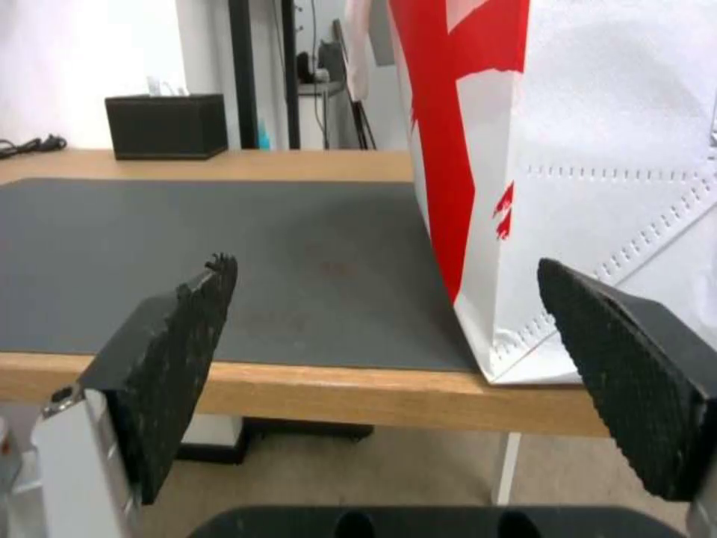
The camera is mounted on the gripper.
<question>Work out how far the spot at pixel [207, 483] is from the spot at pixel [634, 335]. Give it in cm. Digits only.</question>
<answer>126.8</answer>
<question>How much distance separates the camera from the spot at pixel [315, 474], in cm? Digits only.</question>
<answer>114.1</answer>
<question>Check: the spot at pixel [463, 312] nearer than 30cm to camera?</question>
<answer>Yes</answer>
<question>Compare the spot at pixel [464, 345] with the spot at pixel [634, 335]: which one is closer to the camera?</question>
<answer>spot at pixel [634, 335]</answer>
